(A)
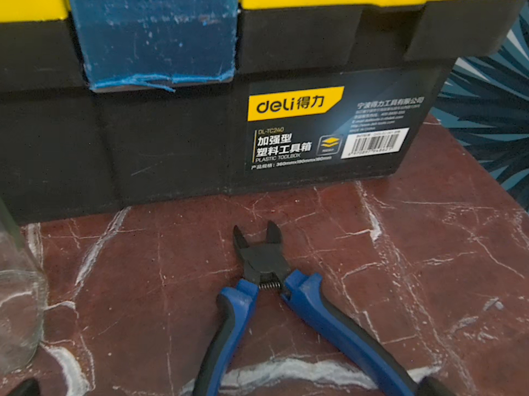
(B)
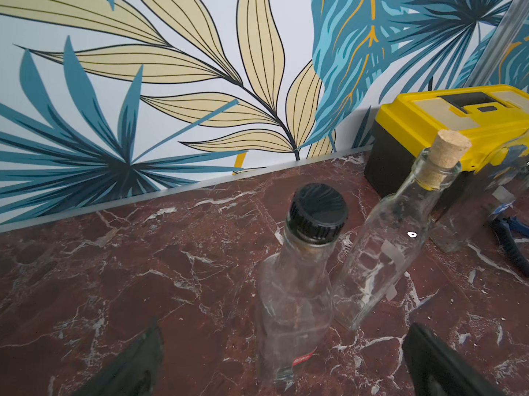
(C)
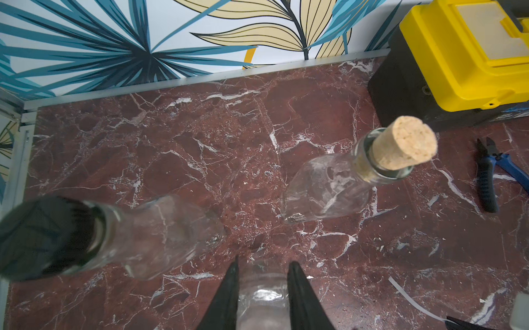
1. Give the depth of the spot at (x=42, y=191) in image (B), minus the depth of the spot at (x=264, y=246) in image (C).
0.119 metres
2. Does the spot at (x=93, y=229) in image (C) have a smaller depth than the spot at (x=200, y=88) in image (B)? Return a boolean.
true
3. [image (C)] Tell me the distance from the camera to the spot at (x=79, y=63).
0.361 metres
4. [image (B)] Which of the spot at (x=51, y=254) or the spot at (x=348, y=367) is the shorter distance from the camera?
the spot at (x=348, y=367)
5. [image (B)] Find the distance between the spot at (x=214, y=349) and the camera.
0.324 metres
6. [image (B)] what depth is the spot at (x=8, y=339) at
0.329 metres
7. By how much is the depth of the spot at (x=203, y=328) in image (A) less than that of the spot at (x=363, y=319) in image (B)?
0.150 metres
